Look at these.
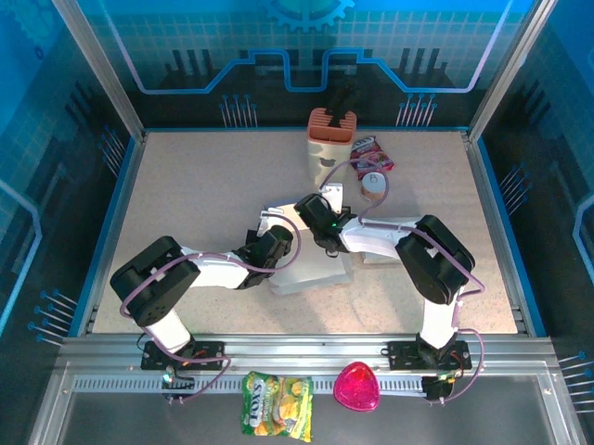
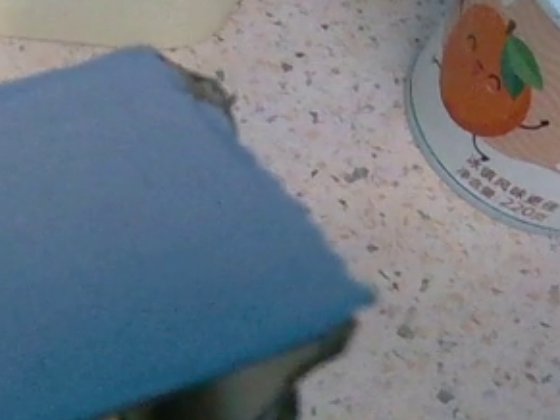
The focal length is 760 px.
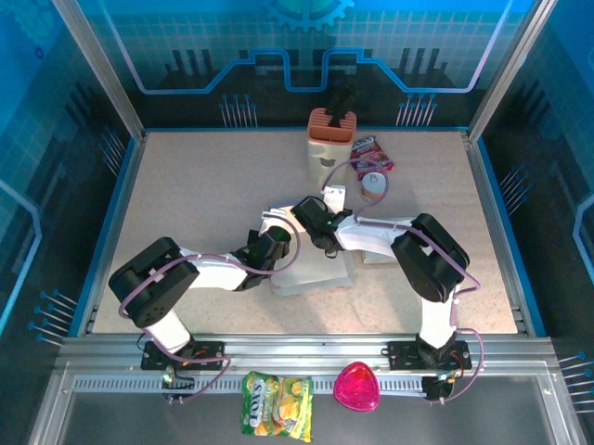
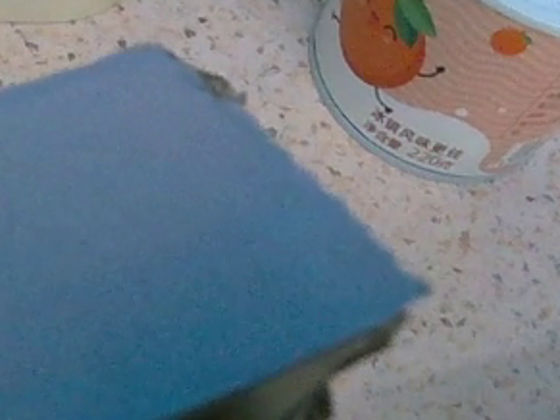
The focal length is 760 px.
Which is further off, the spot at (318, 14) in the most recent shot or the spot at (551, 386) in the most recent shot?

the spot at (318, 14) in the most recent shot

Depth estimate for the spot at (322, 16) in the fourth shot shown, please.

8.6 inches

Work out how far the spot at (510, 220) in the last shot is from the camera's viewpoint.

8.4 inches

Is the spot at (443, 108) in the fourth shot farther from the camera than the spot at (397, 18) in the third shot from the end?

no

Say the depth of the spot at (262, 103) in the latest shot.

8.2 inches

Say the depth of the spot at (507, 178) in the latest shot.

8.6 inches

